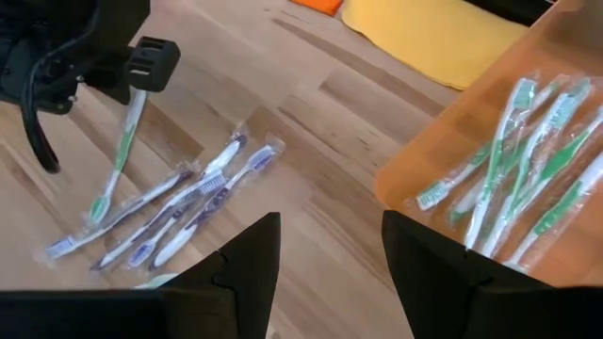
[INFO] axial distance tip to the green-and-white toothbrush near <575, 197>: 5.8 inches
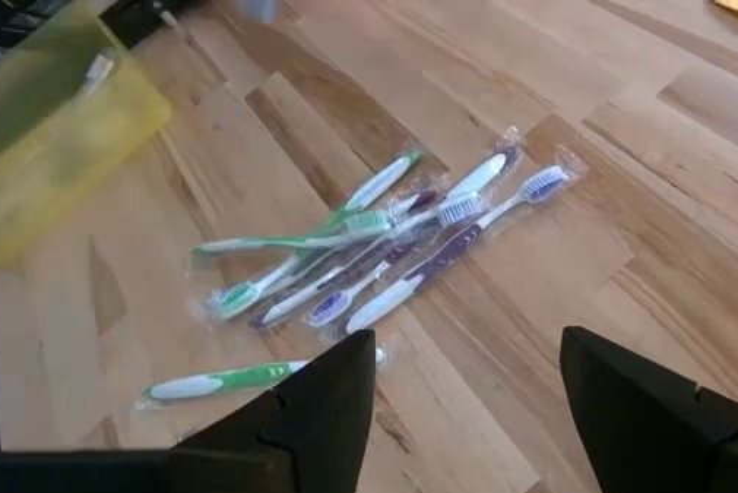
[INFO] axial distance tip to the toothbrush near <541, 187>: 8.4 inches
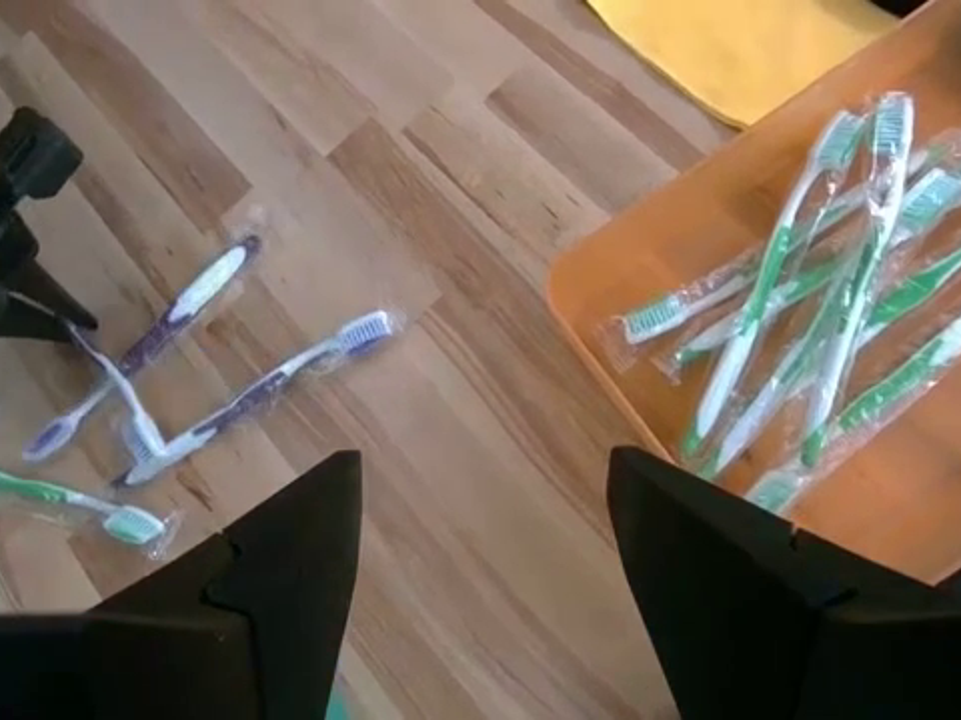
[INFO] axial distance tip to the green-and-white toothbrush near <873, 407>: 7.2 inches
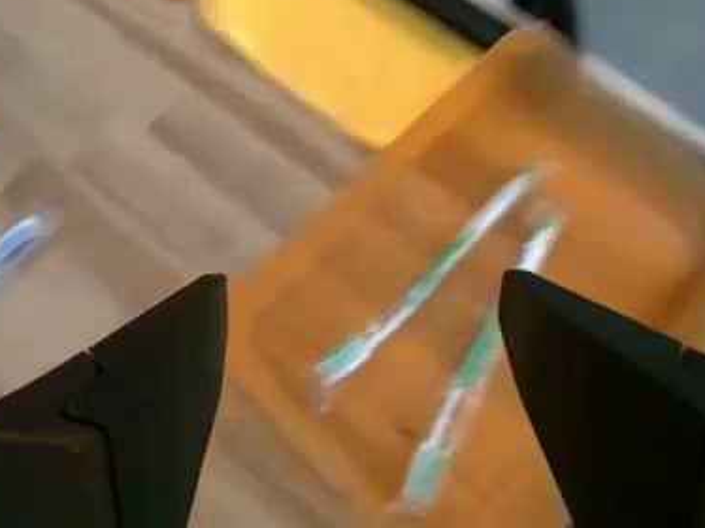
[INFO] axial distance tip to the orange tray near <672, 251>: 9.1 inches
